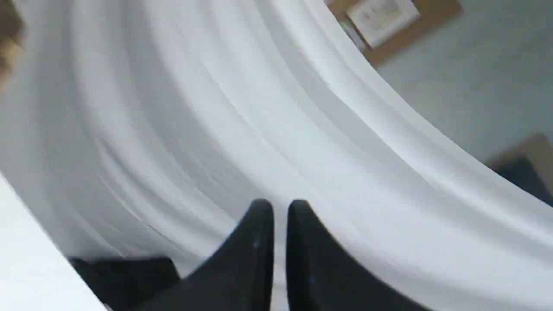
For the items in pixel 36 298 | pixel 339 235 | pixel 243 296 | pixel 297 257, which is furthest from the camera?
pixel 339 235

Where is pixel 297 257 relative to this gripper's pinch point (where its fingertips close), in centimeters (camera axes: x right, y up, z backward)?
(0.4, 0.1, 3.1)

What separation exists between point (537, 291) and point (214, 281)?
119.2 centimetres

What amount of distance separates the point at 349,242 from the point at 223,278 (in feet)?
3.391

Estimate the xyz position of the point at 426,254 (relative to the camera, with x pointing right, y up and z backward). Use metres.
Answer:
(0.394, -0.322, -1.062)

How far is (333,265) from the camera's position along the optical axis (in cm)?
7.9

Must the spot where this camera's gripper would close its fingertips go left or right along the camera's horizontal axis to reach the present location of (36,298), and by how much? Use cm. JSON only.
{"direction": "left", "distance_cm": 32.7}

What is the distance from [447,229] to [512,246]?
0.163 metres

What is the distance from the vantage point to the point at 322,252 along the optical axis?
0.084 m

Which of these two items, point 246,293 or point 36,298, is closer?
point 246,293

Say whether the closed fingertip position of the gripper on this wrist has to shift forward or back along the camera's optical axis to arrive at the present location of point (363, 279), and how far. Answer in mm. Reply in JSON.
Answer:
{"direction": "back", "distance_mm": 47}

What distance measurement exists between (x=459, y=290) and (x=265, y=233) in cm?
114.5

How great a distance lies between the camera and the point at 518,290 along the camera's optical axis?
3.334 feet

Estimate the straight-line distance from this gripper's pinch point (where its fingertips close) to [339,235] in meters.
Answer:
0.969

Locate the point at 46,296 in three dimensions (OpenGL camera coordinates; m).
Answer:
(-0.321, -0.224, -0.543)

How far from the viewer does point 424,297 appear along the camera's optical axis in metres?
1.115

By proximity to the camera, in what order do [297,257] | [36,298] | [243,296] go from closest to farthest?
[243,296] → [297,257] → [36,298]

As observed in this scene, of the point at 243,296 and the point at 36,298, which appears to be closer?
the point at 243,296

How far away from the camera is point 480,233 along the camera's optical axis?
104.4 centimetres

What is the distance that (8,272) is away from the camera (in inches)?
20.36

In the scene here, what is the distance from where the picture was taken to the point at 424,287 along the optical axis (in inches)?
42.97

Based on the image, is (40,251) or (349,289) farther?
(40,251)

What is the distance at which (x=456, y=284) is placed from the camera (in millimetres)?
1050

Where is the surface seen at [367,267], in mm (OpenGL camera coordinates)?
(242, -366, -1088)

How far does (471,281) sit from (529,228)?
199 mm

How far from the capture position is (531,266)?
3.458 ft

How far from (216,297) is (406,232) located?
1.086 m
